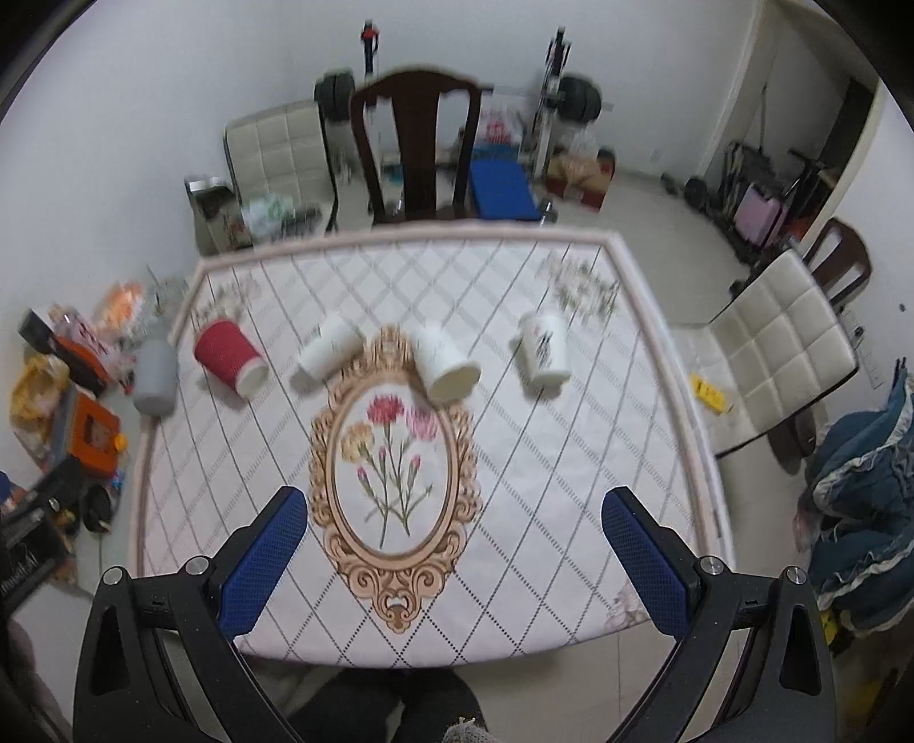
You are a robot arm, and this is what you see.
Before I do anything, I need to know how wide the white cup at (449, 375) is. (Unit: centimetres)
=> 6.2 centimetres
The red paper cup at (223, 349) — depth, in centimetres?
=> 41.9 centimetres
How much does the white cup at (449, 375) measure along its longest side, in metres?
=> 0.107 metres
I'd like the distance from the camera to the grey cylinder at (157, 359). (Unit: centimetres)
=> 41.5 centimetres
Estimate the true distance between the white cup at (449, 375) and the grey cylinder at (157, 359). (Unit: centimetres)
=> 47.1 centimetres
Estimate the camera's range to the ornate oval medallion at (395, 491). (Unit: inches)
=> 16.4 inches
